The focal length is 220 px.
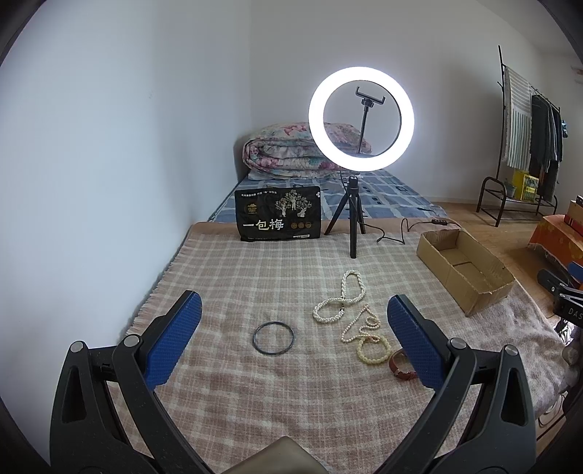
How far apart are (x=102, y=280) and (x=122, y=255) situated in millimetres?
78

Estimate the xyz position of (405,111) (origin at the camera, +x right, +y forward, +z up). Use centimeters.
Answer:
(26.7, 42.8, 27.9)

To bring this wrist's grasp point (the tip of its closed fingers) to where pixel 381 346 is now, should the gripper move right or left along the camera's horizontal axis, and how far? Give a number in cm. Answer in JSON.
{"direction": "right", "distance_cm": 14.8}

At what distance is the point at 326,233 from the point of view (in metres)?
0.669

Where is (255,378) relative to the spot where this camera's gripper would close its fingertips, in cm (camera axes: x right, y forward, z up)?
(-5.3, 14.4, -18.2)

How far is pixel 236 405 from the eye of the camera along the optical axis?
233mm

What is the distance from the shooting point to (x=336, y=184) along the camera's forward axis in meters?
1.182

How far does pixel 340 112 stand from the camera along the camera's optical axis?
5.060 ft

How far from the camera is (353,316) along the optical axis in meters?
0.384

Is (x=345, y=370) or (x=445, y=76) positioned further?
(x=445, y=76)

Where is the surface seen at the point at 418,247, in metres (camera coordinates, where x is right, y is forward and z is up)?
(0.336, 0.533, -0.045)

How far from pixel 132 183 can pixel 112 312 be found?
0.881ft

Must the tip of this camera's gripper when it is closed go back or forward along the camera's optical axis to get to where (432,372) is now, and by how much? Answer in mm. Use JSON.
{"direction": "back", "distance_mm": 72}

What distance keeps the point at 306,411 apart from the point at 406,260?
17.40 inches

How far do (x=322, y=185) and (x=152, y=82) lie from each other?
941 mm

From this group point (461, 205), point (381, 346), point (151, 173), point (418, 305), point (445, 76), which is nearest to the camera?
point (381, 346)

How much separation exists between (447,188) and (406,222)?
5.119 feet

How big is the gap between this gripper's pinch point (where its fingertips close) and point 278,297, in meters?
0.320

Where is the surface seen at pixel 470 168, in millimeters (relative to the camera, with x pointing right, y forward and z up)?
(1761, 1645, 611)

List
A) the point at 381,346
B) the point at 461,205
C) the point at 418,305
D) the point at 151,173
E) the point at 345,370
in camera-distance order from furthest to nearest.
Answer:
the point at 461,205, the point at 151,173, the point at 418,305, the point at 381,346, the point at 345,370

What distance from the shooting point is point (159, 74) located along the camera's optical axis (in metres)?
0.398

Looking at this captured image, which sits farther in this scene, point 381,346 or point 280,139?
point 280,139

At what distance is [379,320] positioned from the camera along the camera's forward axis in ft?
1.206

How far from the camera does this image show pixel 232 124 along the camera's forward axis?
1113mm

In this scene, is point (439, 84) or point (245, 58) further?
point (439, 84)

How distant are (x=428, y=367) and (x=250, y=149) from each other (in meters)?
1.254

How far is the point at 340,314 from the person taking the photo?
1.264ft
